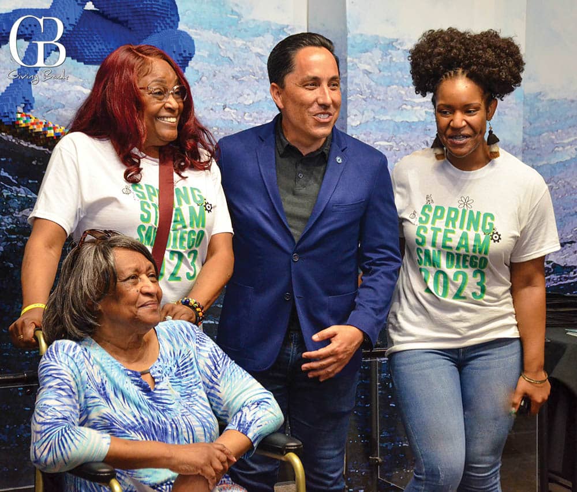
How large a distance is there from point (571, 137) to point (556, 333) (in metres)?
1.52

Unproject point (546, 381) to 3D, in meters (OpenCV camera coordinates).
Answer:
(0.86, 0.45, 2.65)

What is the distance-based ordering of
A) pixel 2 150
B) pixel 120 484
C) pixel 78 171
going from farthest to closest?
1. pixel 2 150
2. pixel 78 171
3. pixel 120 484

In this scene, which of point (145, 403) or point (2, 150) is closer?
point (145, 403)

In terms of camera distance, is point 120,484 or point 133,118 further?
point 133,118

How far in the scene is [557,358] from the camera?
3.16 metres

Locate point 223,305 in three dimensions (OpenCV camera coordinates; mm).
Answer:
(-223, 205, 2725)

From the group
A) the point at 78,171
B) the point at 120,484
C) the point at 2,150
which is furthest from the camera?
the point at 2,150

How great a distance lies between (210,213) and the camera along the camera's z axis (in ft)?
8.46

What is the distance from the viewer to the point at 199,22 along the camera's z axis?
3654 millimetres

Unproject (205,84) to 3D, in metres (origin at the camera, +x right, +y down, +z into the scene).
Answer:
(-0.39, -0.75, 3.70)

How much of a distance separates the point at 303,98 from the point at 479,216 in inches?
27.4

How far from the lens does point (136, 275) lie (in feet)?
7.25

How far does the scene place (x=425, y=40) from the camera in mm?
2773

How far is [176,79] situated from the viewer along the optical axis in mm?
2594

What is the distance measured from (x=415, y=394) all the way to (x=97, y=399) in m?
1.01

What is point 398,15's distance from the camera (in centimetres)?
405

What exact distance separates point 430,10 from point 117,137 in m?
2.23

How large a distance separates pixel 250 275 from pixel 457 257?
68 cm

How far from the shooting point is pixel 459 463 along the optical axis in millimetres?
2451

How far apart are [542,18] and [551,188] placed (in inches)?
36.7

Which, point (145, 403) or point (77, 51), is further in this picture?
point (77, 51)

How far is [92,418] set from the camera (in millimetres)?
2084
